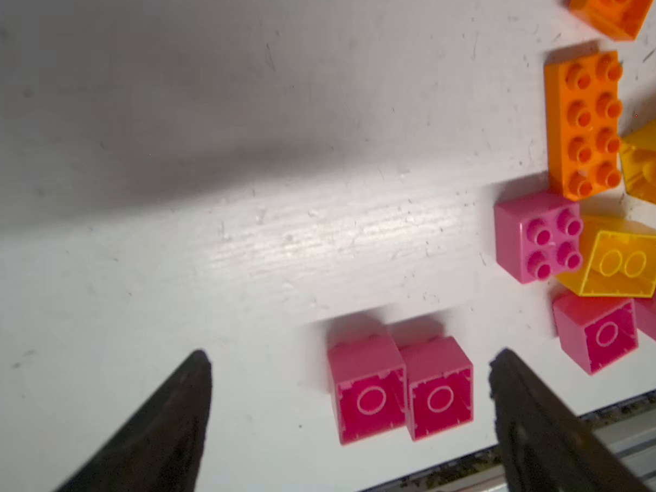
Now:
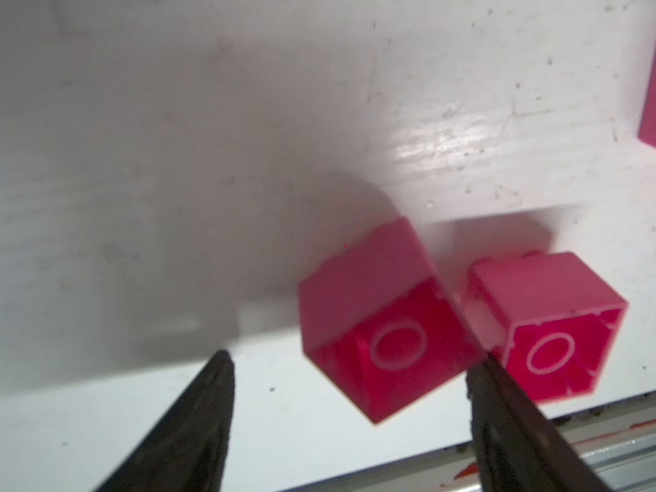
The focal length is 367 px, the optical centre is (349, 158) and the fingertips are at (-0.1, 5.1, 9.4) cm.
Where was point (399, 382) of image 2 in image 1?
[369, 422]
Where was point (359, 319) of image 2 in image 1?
[353, 381]
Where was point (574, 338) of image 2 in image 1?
[452, 388]
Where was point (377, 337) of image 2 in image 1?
[361, 394]
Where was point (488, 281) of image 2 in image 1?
[407, 359]
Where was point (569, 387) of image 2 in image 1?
[458, 418]
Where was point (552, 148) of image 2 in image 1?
[451, 271]
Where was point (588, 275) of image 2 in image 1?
[457, 349]
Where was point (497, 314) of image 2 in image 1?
[407, 379]
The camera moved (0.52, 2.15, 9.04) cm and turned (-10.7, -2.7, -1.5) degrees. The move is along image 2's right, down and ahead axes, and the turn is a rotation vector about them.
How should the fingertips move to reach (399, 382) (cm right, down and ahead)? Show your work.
Match in image 1: (369, 422)
Lens distortion: small, but non-square pixels can throw off triangulation
Estimated depth ≈ 8.7 cm
Right of the camera ≈ 1.2 cm
Down from the camera ≈ 4.9 cm
From the fingertips = (right, down, depth) − fingertips = (1.2, 4.9, 8.7) − (-0.1, 5.1, 9.4) = (1.3, -0.2, -0.7) cm
Would closing now pinch that exact spot? yes
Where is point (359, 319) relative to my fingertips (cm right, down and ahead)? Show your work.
Match in image 1: (353, 381)
Lens distortion: small, but non-square pixels can throw off triangulation
Estimated depth ≈ 7.6 cm
Right of the camera ≈ 0.2 cm
Down from the camera ≈ 3.1 cm
From the fingertips = (right, down, depth) − fingertips = (0.2, 3.1, 7.6) − (-0.1, 5.1, 9.4) = (0.3, -2.0, -1.8) cm
Would closing now pinch that exact spot? no
